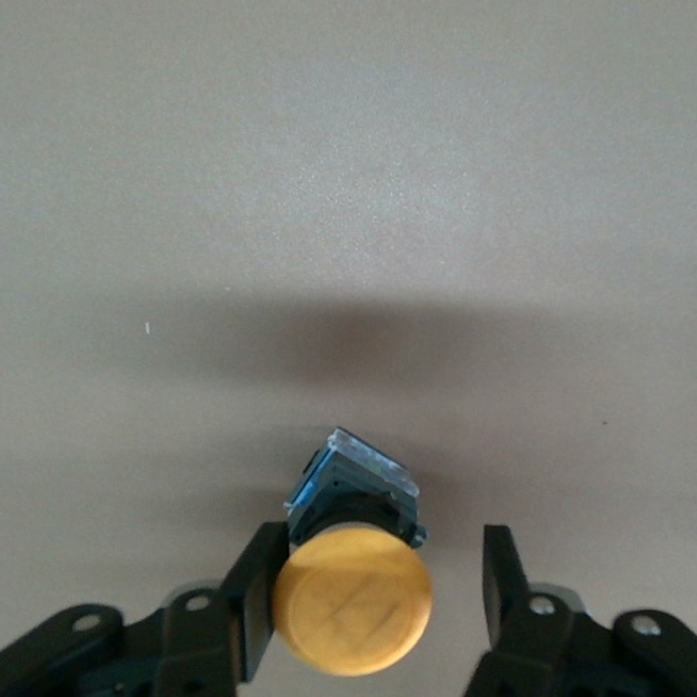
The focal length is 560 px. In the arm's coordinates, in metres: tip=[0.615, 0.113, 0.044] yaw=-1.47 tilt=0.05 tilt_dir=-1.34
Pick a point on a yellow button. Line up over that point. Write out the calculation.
Yellow button: pixel (353, 598)
Going straight down, the gripper lands at: (389, 555)
Offset right in the picture ≈ -0.008 m
Offset up in the picture ≈ 0.009 m (as if seen from straight overhead; perspective puts the point's pixel below the landing spot)
Picture right, in the arm's axes = (cos(yaw), sin(yaw)) = (cos(-1.47), sin(-1.47)) = (0.101, -0.995)
Picture up, in the arm's axes = (-sin(yaw), cos(yaw)) = (0.995, 0.101)
Move = offset right × picture right + offset up × picture up = -0.008 × (0.101, -0.995) + 0.009 × (0.995, 0.101) = (0.008, 0.009) m
New position = tip + move = (0.615, 0.113) + (0.008, 0.009) = (0.623, 0.122) m
Length of the move = √(0.008² + 0.009²) = 0.012 m
Lined up to begin with (within 0.02 m)? 0.012 < 0.02, so yes
